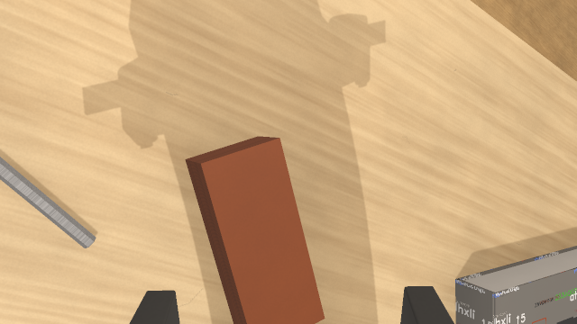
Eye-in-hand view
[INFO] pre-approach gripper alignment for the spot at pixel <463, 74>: Right: 10 centimetres, up: 1 centimetre
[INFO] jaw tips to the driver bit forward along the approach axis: 7 centimetres
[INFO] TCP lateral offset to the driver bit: Left: 9 centimetres
